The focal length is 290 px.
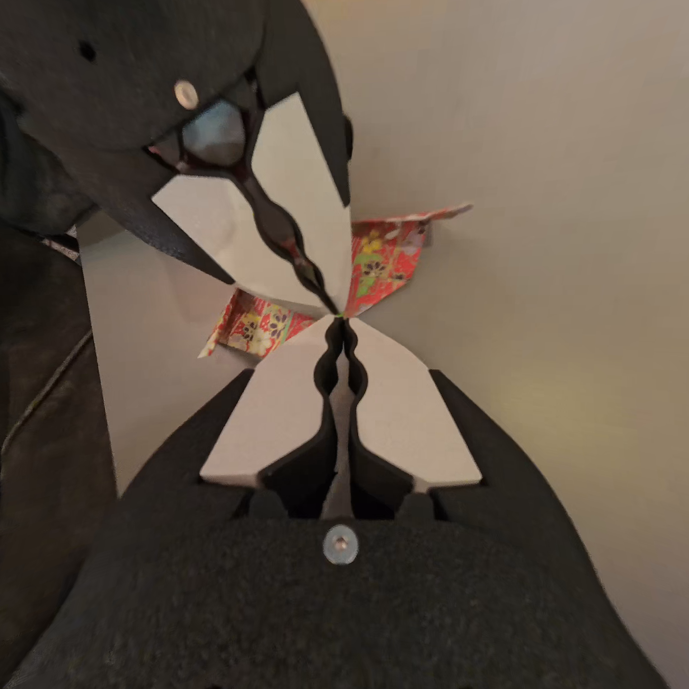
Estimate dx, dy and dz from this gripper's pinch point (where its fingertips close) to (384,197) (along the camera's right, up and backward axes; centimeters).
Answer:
(2.5, 7.8, -3.2)

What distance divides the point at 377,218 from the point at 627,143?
13.5 cm

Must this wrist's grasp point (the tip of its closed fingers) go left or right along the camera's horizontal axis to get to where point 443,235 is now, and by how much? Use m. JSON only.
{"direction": "right", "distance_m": 0.057}

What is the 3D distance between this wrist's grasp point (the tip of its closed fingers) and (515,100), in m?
0.169

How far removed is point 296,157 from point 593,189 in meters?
0.156

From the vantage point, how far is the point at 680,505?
0.119m

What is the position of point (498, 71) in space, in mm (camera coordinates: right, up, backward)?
(94, 166, -176)

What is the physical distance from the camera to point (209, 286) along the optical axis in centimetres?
18.7

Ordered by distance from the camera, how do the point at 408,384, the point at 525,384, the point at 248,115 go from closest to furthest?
1. the point at 408,384
2. the point at 248,115
3. the point at 525,384

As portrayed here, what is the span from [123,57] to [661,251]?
22.4 cm

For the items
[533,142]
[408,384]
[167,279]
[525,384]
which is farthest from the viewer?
[167,279]

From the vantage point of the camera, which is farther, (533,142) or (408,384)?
(533,142)

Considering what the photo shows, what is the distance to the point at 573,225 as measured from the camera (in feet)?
0.492

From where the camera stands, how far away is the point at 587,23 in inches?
6.70

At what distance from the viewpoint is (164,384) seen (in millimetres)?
179

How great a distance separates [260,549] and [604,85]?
26.4cm

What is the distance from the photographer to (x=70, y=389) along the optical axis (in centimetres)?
21.0

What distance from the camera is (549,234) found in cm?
15.2

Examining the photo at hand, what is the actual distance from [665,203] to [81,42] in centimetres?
23.8

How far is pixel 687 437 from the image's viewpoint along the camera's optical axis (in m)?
0.123

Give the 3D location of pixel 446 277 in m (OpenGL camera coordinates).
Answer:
(0.056, 0.037, -0.158)

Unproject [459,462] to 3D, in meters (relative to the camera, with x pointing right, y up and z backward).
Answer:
(0.027, -0.027, -0.067)

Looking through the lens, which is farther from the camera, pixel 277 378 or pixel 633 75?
pixel 633 75

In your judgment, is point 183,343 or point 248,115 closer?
point 248,115

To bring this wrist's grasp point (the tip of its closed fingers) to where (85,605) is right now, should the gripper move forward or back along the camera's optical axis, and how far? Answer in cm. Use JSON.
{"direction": "back", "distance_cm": 9.8}

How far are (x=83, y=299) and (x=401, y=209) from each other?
27.4cm

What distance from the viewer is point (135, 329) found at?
19.1cm
